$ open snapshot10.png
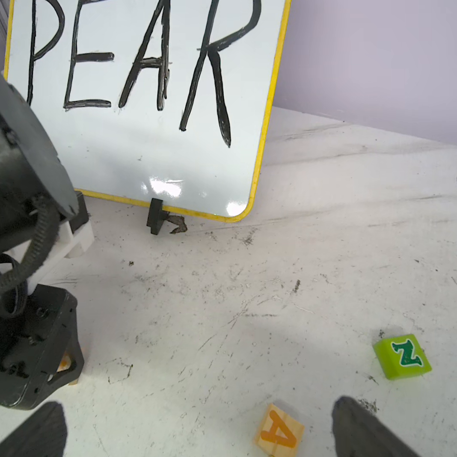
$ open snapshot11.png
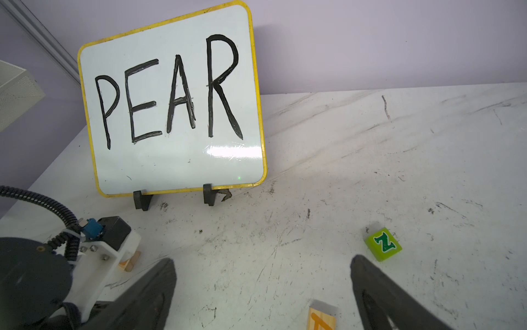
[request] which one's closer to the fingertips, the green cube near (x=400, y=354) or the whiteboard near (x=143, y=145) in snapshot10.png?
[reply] the green cube
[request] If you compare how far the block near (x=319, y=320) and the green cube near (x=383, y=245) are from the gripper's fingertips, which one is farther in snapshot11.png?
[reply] the green cube
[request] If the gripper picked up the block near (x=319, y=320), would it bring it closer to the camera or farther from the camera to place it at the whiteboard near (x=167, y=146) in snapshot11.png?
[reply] farther
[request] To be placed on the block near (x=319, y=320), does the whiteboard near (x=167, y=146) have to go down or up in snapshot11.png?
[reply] down
